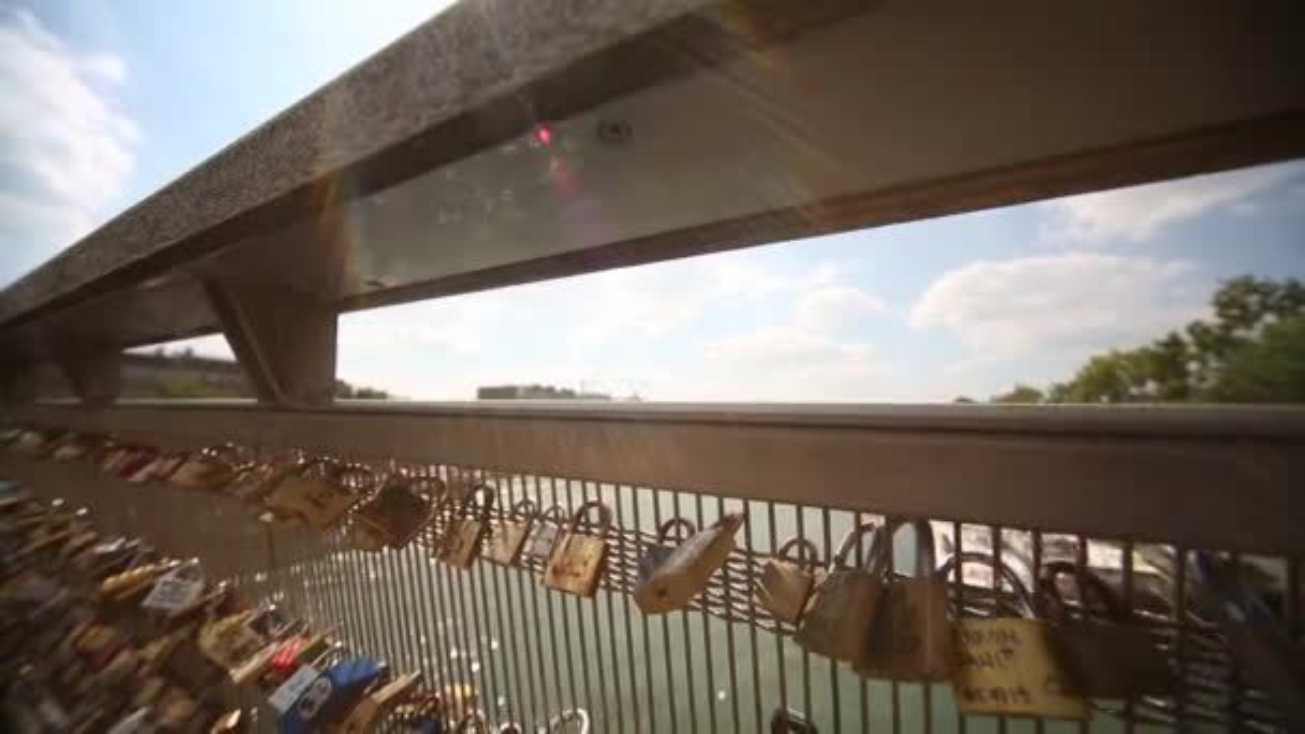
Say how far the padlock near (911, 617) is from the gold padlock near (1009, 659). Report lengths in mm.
The distance separating the padlock near (911, 617) and the gold padlock near (1009, 659) is roughly 36 mm.
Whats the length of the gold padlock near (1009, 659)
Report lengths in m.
The longest visible dimension of the gold padlock near (1009, 659) is 0.071 m.
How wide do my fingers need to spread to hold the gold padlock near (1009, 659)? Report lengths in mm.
Side to side, the width of the gold padlock near (1009, 659) is about 41 mm.
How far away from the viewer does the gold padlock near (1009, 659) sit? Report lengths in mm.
The distance from the camera to the gold padlock near (1009, 659) is 223 mm.
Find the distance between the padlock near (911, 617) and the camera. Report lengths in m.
From the lens, the padlock near (911, 617) is about 0.245 m away.
